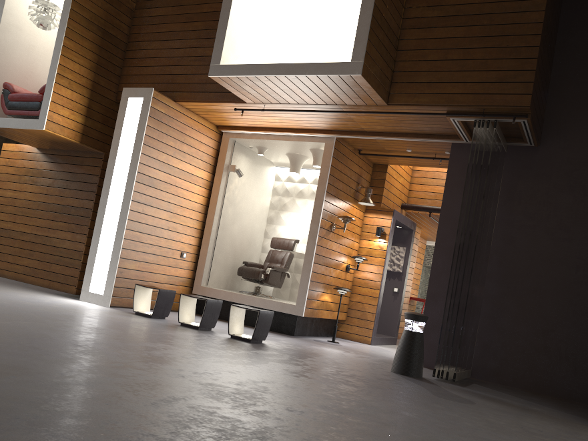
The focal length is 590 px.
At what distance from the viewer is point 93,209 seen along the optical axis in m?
9.03

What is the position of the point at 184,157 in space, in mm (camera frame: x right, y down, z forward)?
(-1665, -962, 8992)

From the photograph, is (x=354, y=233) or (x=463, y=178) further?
(x=354, y=233)

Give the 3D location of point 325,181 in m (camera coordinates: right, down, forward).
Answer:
(0.46, -0.58, 8.76)

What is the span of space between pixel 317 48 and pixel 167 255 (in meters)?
3.78

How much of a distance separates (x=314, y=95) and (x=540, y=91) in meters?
2.66

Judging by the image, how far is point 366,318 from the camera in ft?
32.5

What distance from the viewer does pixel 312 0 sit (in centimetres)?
885

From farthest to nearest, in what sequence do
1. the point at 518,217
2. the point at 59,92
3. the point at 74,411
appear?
the point at 59,92
the point at 518,217
the point at 74,411

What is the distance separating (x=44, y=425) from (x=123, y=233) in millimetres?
5862

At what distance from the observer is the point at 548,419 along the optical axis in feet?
16.8

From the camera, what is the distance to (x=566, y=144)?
752 centimetres

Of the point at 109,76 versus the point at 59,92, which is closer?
the point at 59,92

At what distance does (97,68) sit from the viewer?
8.83m

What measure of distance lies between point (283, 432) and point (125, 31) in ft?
25.9

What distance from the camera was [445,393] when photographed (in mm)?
5529

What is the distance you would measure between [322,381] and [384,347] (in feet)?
17.1

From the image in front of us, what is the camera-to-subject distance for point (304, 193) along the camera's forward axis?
10784 millimetres

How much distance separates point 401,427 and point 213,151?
6760 millimetres

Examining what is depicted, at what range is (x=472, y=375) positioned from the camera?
7.50 metres

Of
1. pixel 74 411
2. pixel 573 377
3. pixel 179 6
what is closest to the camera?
pixel 74 411

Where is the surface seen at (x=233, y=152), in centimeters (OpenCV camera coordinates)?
(-100, -113, 983)

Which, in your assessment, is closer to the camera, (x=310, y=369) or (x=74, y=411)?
(x=74, y=411)
